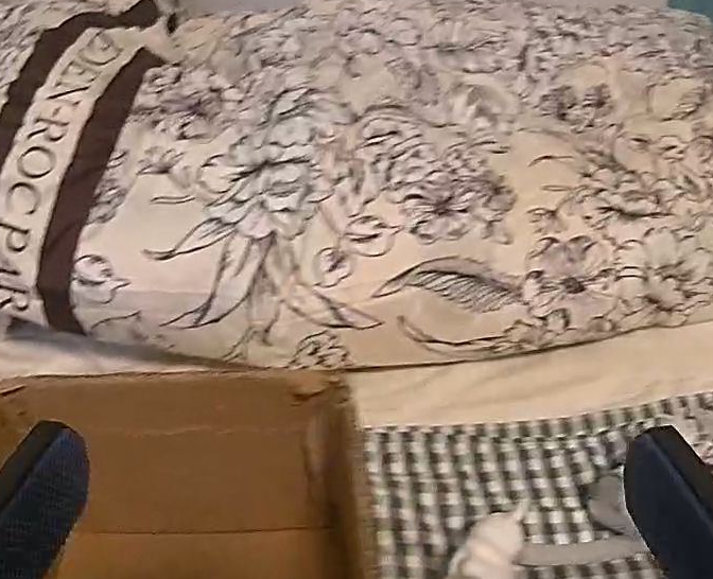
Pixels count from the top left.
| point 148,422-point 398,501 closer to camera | point 148,422 |
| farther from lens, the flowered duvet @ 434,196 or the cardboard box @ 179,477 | the flowered duvet |
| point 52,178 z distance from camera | 53 centimeters |
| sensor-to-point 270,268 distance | 55 centimeters |
